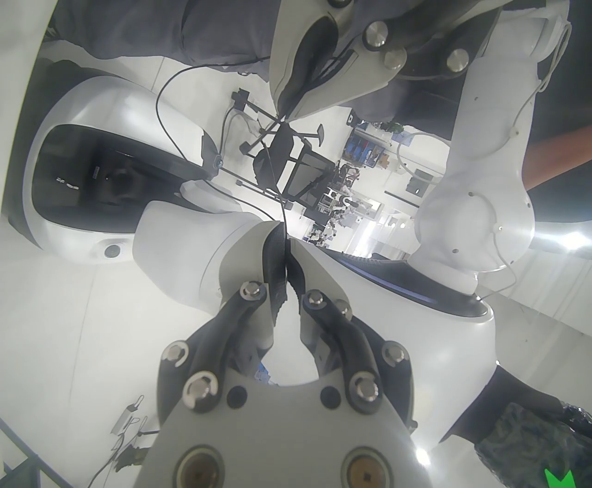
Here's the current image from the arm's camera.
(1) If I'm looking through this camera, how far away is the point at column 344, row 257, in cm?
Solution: The z-distance from the camera to the point at column 344, row 257 is 36 cm.
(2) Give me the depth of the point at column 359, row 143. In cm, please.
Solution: The z-distance from the camera to the point at column 359, row 143 is 414 cm.
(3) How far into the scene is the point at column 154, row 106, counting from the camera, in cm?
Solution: Relative to the camera, the point at column 154, row 106 sits at a depth of 63 cm.
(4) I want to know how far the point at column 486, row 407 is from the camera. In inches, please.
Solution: Relative to the camera, the point at column 486, row 407 sits at a depth of 11 in.
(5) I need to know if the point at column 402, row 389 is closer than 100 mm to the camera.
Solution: yes
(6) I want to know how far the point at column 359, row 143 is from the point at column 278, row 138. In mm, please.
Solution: The estimated distance from the point at column 278, row 138 to the point at column 359, row 143 is 3113 mm.
